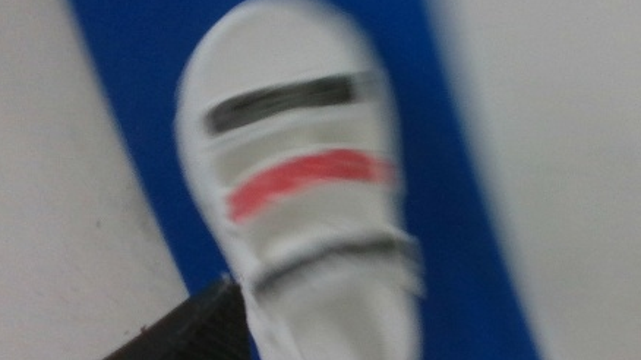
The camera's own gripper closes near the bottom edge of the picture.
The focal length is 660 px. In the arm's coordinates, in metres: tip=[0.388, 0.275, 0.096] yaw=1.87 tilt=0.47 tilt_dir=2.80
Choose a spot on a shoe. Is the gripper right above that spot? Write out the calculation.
Shoe: pixel (303, 190)
Where the gripper would land: (386, 302)
Gap right in the picture ≈ -0.020 m
Gap up in the picture ≈ 0.026 m
Picture right, in the arm's axes = (cos(yaw), sin(yaw)) = (cos(1.87), sin(1.87)) = (-0.295, 0.956)
Picture up, in the arm's axes = (-sin(yaw), cos(yaw)) = (-0.956, -0.295)
Move = gap right × picture right + gap up × picture up = -0.020 × (-0.295, 0.956) + 0.026 × (-0.956, -0.295) = (-0.019, -0.027) m
New position = tip + move = (0.388, 0.275) + (-0.019, -0.027) = (0.369, 0.248) m
Length of the move = √((-0.019)² + (-0.027)²) = 0.033 m
Lined up (within 0.02 m)? 0.033 ≥ 0.02, so no
